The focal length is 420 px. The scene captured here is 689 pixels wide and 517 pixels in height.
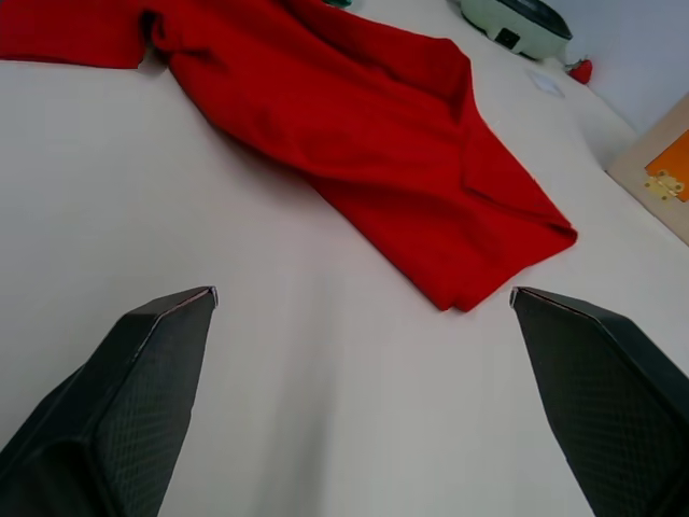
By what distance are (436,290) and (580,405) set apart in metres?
0.148

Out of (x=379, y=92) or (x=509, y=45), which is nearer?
(x=379, y=92)

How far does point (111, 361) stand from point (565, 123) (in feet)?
1.860

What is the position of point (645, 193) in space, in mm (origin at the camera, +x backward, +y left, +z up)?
(-452, -323, 68)

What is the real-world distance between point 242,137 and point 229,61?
3.06 inches

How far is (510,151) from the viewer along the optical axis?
0.392 m

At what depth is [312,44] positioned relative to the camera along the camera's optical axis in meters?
0.317

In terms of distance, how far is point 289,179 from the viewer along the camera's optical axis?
0.234 metres

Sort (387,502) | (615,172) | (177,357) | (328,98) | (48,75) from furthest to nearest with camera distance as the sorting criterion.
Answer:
(615,172) → (328,98) → (48,75) → (387,502) → (177,357)

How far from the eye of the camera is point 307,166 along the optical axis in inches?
8.70

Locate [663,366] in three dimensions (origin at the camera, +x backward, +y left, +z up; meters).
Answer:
(-0.062, -0.047, -0.016)

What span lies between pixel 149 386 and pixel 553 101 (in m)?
0.614

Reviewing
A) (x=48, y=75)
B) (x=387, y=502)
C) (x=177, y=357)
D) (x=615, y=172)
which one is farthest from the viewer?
(x=615, y=172)

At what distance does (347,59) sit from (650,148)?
0.339 m

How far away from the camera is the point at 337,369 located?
17.4cm

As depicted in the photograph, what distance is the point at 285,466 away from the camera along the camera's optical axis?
0.143 meters

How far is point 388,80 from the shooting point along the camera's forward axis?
1.149 feet

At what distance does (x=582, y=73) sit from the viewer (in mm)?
687

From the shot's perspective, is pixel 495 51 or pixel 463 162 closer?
pixel 463 162

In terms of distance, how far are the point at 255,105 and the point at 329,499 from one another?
19.9cm

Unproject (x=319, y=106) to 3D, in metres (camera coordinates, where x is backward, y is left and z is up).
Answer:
(-0.291, 0.019, 0.103)

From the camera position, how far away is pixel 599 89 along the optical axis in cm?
68.4

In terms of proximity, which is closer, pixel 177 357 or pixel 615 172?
pixel 177 357
